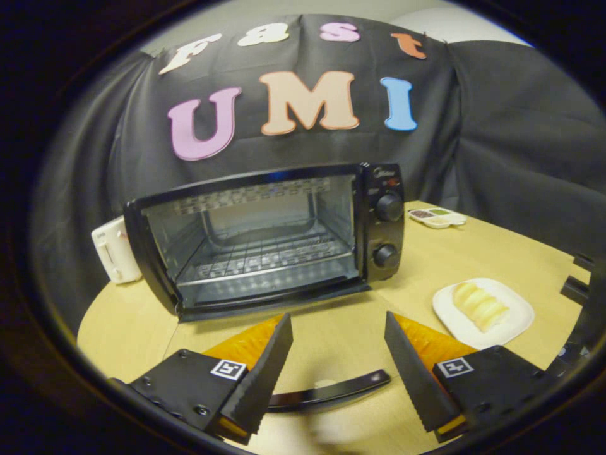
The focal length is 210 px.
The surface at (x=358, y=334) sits 0.215 m from the camera.
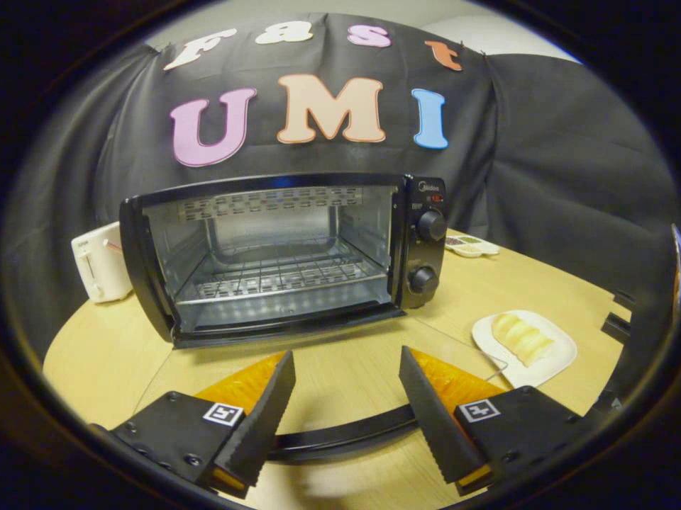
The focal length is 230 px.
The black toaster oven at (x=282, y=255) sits 0.411 m from the camera.
